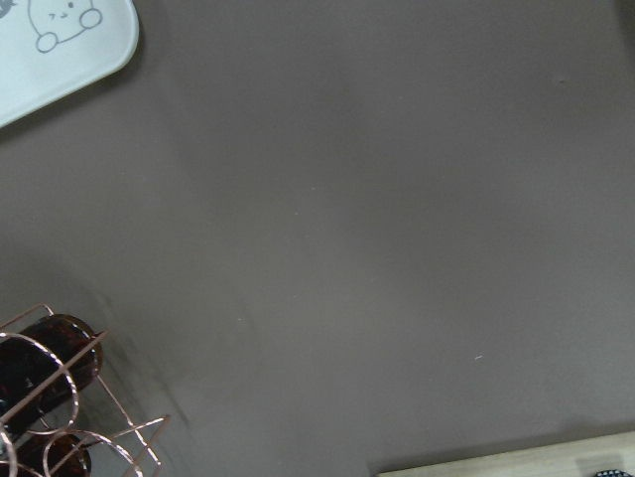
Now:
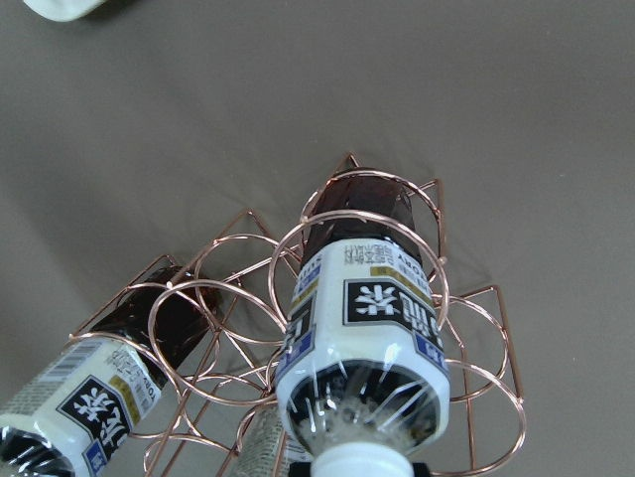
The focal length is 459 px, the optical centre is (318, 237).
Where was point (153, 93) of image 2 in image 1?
out of view
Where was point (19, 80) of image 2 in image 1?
out of view
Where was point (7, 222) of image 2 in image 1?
out of view
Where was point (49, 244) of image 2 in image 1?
out of view
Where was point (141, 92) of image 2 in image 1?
out of view
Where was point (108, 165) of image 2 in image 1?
out of view
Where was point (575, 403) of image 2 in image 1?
out of view
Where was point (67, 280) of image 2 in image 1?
out of view
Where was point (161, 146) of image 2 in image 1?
out of view
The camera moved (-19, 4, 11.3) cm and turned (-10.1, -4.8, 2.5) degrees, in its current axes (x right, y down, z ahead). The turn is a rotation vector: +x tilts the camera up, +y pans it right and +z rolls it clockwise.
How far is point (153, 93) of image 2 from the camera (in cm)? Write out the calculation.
Match in image 1: out of view, so can't triangulate
Depth by eye ≈ 31.4 cm
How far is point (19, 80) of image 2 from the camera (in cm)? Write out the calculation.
Match in image 1: out of view, so can't triangulate
Depth by eye ≈ 33.2 cm
